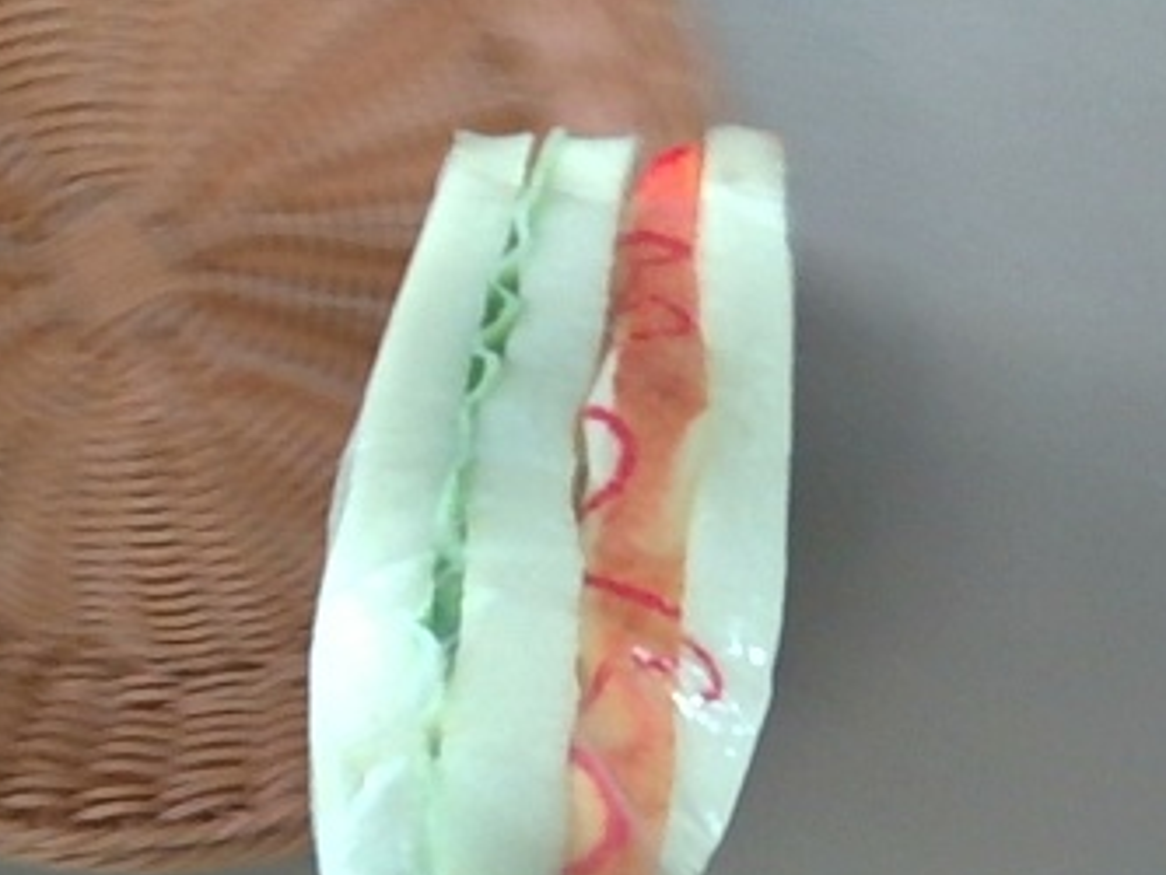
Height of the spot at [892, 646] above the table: 0.0 cm
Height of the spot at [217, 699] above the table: 2.2 cm
